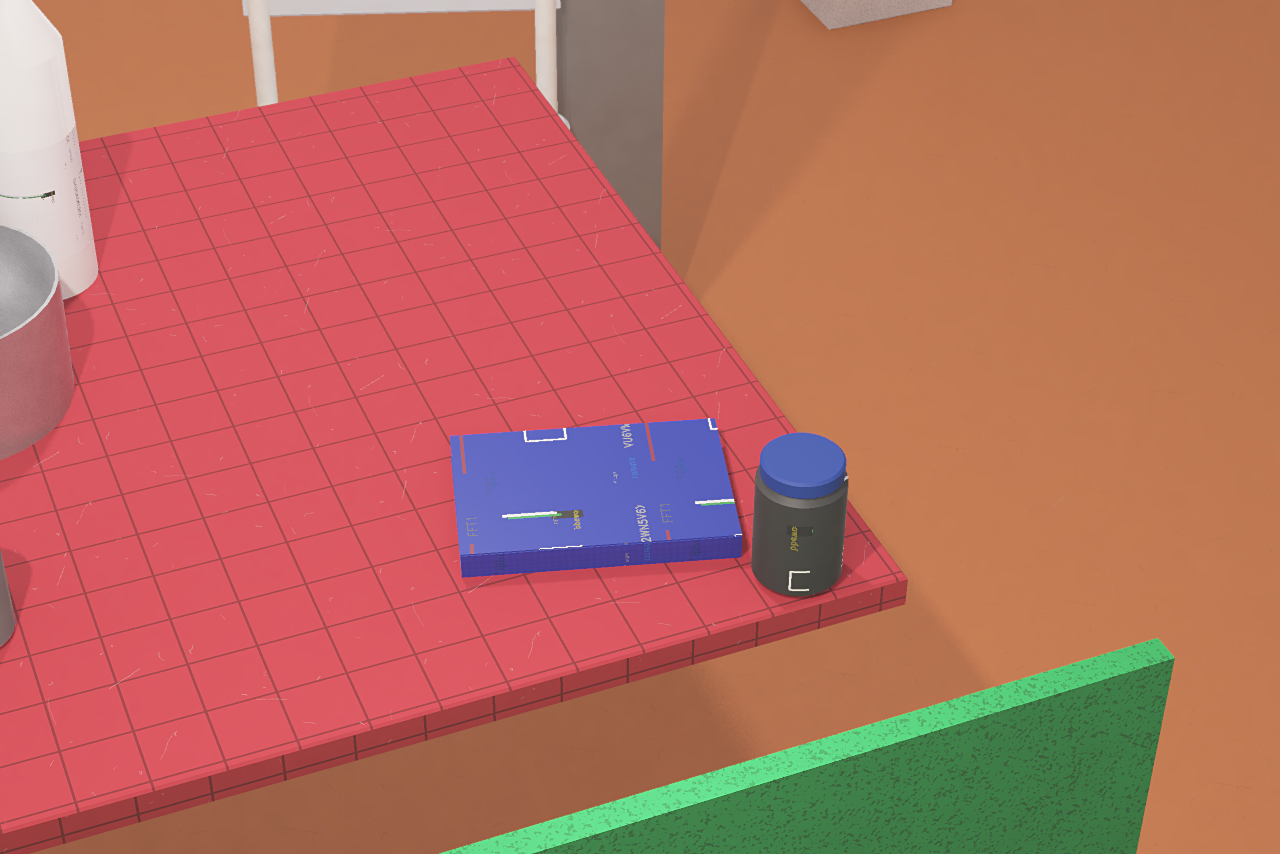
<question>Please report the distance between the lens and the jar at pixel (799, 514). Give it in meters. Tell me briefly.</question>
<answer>It's 1.78m away.</answer>
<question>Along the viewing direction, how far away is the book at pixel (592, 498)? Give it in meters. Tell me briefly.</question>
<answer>1.89m from the camera.</answer>
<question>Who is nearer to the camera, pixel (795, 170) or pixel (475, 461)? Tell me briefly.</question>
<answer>Pretty sure it's pixel (475, 461).</answer>
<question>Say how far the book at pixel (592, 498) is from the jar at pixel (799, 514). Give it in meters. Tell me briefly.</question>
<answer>Around 0.19m, point to point.</answer>
